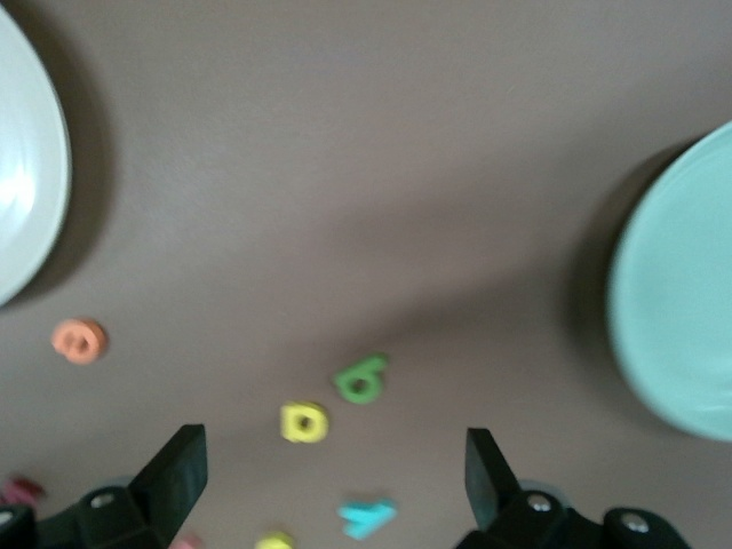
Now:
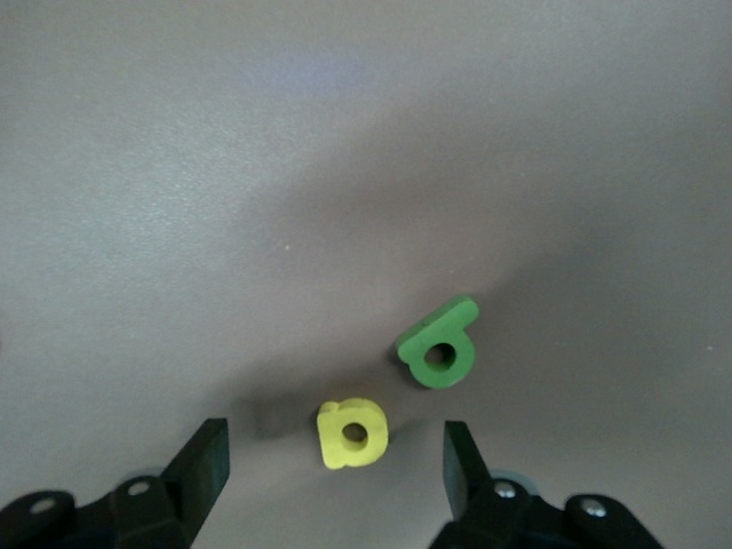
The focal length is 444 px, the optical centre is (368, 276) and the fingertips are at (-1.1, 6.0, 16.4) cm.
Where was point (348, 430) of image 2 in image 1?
[301, 420]
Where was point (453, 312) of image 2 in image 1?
[369, 362]
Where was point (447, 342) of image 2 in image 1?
[363, 379]
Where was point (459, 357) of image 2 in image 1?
[371, 388]
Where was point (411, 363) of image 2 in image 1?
[340, 387]
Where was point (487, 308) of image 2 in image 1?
[398, 361]
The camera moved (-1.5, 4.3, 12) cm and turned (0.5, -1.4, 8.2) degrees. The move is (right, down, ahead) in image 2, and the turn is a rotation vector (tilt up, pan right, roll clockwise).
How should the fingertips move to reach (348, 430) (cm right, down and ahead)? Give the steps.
In image 1: (301, 420)
Lens distortion: small
With the camera's turn undone = (301, 420) rotated by (-0.5, 1.4, -8.2) degrees = (333, 431)
Disparity in x = 333 − 348 = -15 px
Pixels from centre = 333 − 368 = -35 px
Depth = (focal length × move right − pixels from centre × move ahead) / disparity = (444 × (-1.5) − (-35) × 12) / (-15) = (-666 − (-420)) / (-15) = -246 / (-15) = 16.4 cm
Right of the camera = (x − centre x) × depth / focal length = (348 − 368) × 16.4 / 444 = -0.7 cm
Down from the camera = (y − centre y) × depth / focal length = (430 − 276) × 16.4 / 444 = 5.7 cm
Offset = (right, down, depth) − fingertips = (-0.7, 5.7, 16.4) − (-1.1, 6.0, 16.4) = (0.4, -0.3, 0.0) cm
If I closed now, would that point be between the fingertips? yes
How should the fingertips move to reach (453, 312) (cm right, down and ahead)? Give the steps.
In image 1: (369, 362)
Lens distortion: small
With the camera's turn undone = (369, 362) rotated by (-0.5, 1.4, -8.2) degrees = (392, 364)
Disparity in x = 392 − 453 = -61 px
Pixels from centre = 392 − 368 = 24 px
Depth = (focal length × move right − pixels from centre × move ahead) / disparity = (444 × (-1.5) − 24 × 12) / (-61) = (-666 − 288) / (-61) = -954 / (-61) = 15.6 cm
Right of the camera = (x − centre x) × depth / focal length = (453 − 368) × 15.6 / 444 = 3.0 cm
Down from the camera = (y − centre y) × depth / focal length = (312 − 276) × 15.6 / 444 = 1.3 cm
Offset = (right, down, depth) − fingertips = (3.0, 1.3, 15.6) − (-1.1, 6.0, 16.4) = (4.1, -4.7, -0.8) cm
If I closed now, would that point be between the fingertips? no
